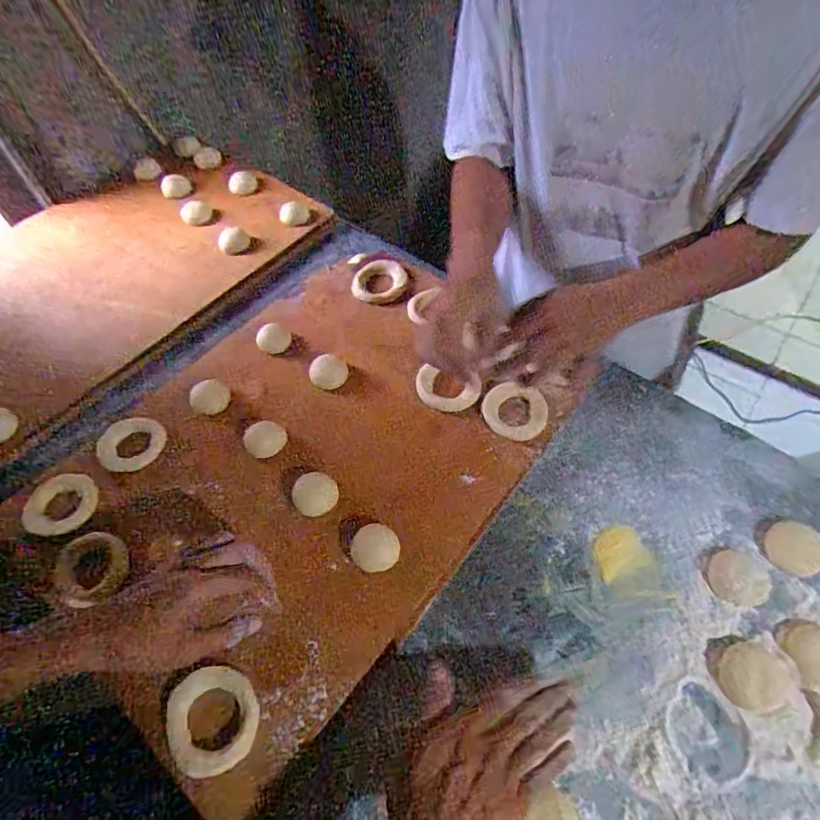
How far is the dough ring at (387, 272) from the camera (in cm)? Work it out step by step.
Edge pixels: (351, 282), (409, 282)
True size ≈ 8.4 cm
Apparent size = 409 − 351 = 58 px
Focal length ≈ 500 px
Distance = focal length × true size / apparent size = 500 × 8.4 / 58 = 72.4 cm
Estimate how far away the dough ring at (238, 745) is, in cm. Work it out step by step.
Edge pixels: (212, 665), (212, 777)
True size ≈ 9.4 cm
Apparent size = 777 − 665 = 112 px
Distance = focal length × true size / apparent size = 500 × 9.4 / 112 = 42.0 cm
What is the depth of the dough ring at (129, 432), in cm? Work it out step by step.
Edge pixels: (96, 444), (166, 444)
True size ≈ 8.2 cm
Apparent size = 166 − 96 = 70 px
Distance = focal length × true size / apparent size = 500 × 8.2 / 70 = 58.6 cm
